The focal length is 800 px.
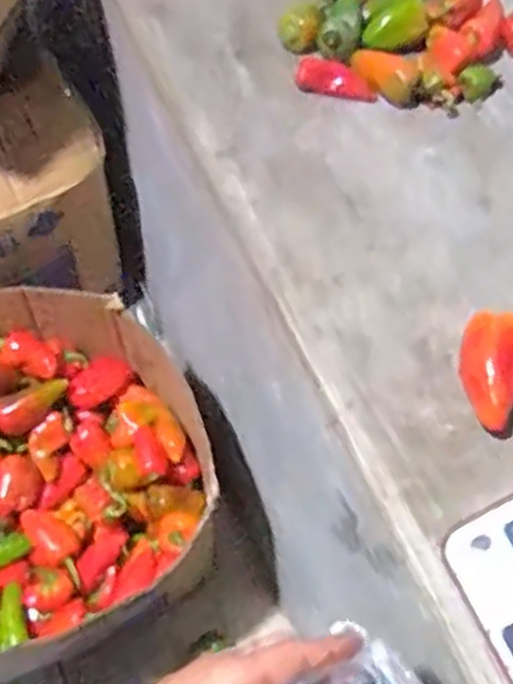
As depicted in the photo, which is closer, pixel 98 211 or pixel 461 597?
pixel 461 597

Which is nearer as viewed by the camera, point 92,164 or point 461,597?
point 461,597

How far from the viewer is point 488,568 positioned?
1.695 feet

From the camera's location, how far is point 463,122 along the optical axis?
77.8cm

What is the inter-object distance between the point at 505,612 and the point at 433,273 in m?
0.293

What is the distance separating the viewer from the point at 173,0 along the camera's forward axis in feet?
2.759

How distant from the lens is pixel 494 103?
2.595ft

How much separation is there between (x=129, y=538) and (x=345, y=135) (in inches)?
19.33

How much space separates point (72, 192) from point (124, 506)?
36.1cm

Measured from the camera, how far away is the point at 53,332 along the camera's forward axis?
953 mm

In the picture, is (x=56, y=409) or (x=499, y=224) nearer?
(x=499, y=224)

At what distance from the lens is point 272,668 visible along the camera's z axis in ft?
1.316

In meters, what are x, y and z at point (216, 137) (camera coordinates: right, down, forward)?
(-0.037, -0.184, 0.727)

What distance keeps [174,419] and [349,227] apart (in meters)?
0.323

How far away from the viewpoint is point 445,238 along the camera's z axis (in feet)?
2.320

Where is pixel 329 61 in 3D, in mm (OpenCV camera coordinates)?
(71, -272, 785)

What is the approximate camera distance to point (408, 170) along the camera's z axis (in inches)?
29.34

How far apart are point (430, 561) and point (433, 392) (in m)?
0.145

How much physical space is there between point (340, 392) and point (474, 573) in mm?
167

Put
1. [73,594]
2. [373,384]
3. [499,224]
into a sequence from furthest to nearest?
[73,594], [499,224], [373,384]

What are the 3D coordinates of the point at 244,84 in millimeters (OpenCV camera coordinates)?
(-12, -249, 780)

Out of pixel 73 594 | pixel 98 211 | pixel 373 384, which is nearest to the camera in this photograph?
pixel 373 384

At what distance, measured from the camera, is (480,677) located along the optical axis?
1.671 ft
